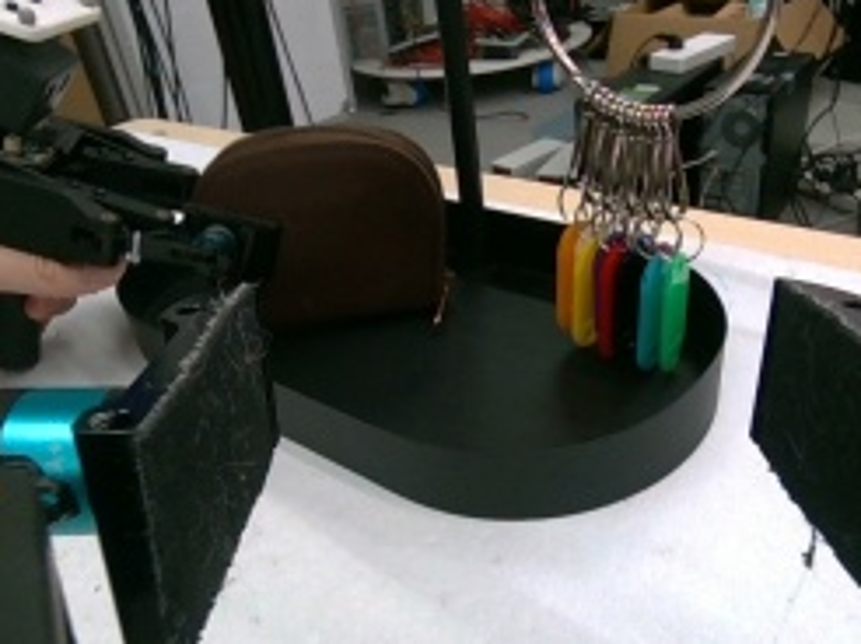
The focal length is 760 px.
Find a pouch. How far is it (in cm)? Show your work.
Location: (327, 225)
Edge pixels: (316, 129), (329, 324)
Apparent span = √((329 − 316)² + (324 − 129)²) = 195 px
Physical span ≈ 9.0 cm
Depth = focal length × physical span / apparent span = 760 × 9.0 / 195 = 35.1 cm
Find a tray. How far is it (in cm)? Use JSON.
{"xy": [502, 428], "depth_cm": 28.6}
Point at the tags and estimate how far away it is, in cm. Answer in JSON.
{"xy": [624, 306], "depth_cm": 29.1}
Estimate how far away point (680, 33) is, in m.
2.240
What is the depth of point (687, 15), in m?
2.456
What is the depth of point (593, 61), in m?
3.007
